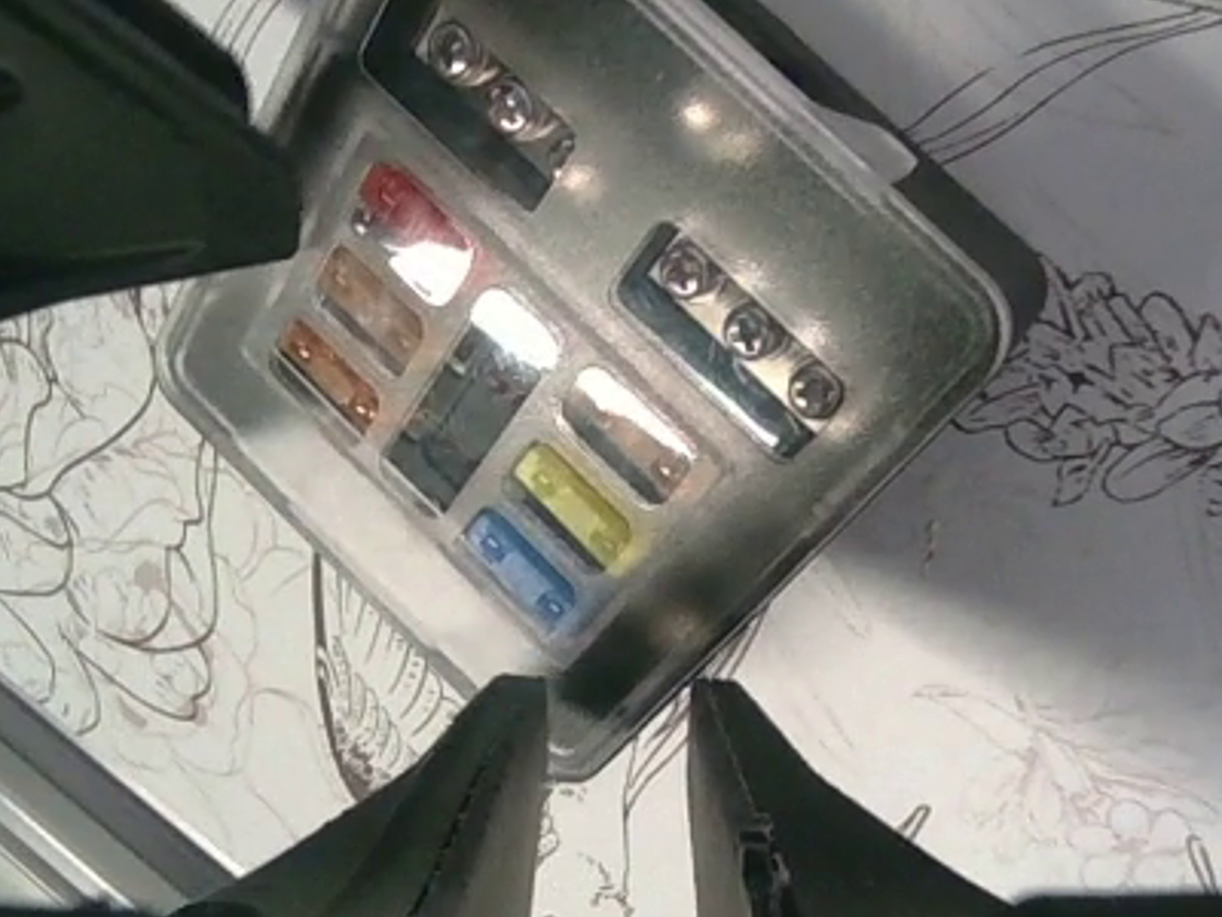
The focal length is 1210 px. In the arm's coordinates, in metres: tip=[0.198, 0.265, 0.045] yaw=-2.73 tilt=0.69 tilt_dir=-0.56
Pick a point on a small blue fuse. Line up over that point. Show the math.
Small blue fuse: at (517, 567)
Going straight down, the gripper lands at: (598, 696)
Gap right in the picture ≈ -0.011 m
Gap up in the picture ≈ 0.016 m
Picture right, in the arm's axes = (cos(yaw), sin(yaw)) = (cos(-2.73), sin(-2.73)) = (-0.916, -0.400)
Picture up, in the arm's axes = (-sin(yaw), cos(yaw)) = (0.400, -0.916)
Move = gap right * picture right + gap up * picture up = -0.011 * (-0.916, -0.400) + 0.016 * (0.400, -0.916) = (0.016, -0.010) m
Target = tip + move = (0.198, 0.265) + (0.016, -0.010) = (0.214, 0.255) m
Length of the move = sqrt(0.016^2 + (-0.010)^2) = 0.019 m
Lined up before the move (within 0.02 m)? 0.019 < 0.02, so yes
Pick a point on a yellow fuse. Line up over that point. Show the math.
Yellow fuse: at (557, 490)
Going straight down, the gripper lands at: (598, 696)
Gap right in the picture ≈ -0.005 m
Gap up in the picture ≈ 0.027 m
Picture right, in the arm's axes = (cos(yaw), sin(yaw)) = (cos(-2.73), sin(-2.73)) = (-0.916, -0.400)
Picture up, in the arm's axes = (-sin(yaw), cos(yaw)) = (0.400, -0.916)
Move = gap right * picture right + gap up * picture up = -0.005 * (-0.916, -0.400) + 0.027 * (0.400, -0.916) = (0.015, -0.023) m
Target = tip + move = (0.198, 0.265) + (0.015, -0.023) = (0.213, 0.242) m
Length of the move = sqrt(0.015^2 + (-0.023)^2) = 0.027 m
Lined up before the move (within 0.02 m)? 0.027 >= 0.02, so no
